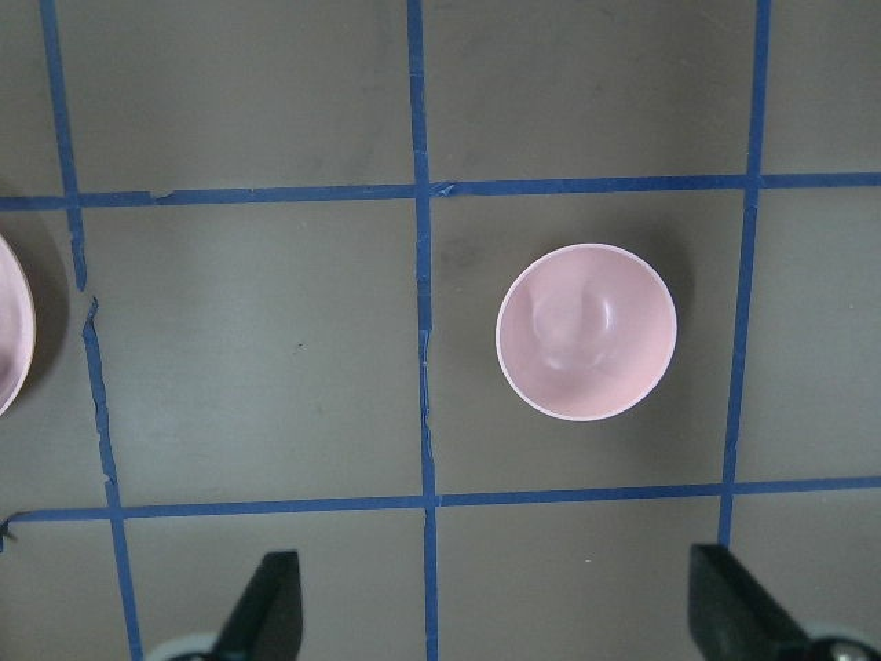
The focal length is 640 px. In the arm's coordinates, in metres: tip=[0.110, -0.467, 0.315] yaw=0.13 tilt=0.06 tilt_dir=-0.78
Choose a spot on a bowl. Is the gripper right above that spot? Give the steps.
Bowl: at (585, 327)
Spot straight below the gripper: (447, 347)
Gap right in the picture ≈ 0.101 m
Gap up in the picture ≈ 0.012 m
Picture right, in the arm's axes = (cos(yaw), sin(yaw)) = (cos(0.13), sin(0.13)) = (0.992, 0.130)
Picture up, in the arm's axes = (-sin(yaw), cos(yaw)) = (-0.130, 0.992)
Move = gap right · picture right + gap up · picture up = 0.101 · (0.992, 0.130) + 0.012 · (-0.130, 0.992) = (0.099, 0.025) m
Goal = tip + move = (0.110, -0.467) + (0.099, 0.025) = (0.209, -0.442) m
Length of the move = √(0.099² + 0.025²) = 0.102 m
Lined up (within 0.02 m)? 0.102 ≥ 0.02, so no
